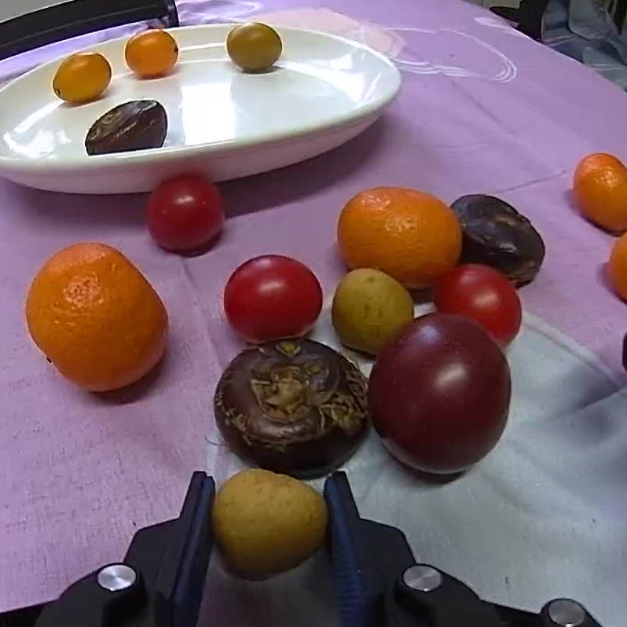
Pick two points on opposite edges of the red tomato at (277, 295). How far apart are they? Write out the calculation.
True span: about 3.1 cm
Endpoints: (223, 303), (322, 290)
Apparent span = sqrt((322 - 223)^2 + (303 - 290)^2) = 100 px
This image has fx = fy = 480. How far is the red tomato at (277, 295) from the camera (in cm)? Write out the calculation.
Distance = focal length * true span / apparent span = 480 * 3.1 / 100 = 14.9 cm
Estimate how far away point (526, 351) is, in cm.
15.8
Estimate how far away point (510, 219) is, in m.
0.172
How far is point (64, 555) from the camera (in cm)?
11.8
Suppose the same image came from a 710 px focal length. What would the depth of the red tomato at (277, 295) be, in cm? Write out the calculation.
Distance = focal length * true span / apparent span = 710 * 3.1 / 100 = 22.0 cm
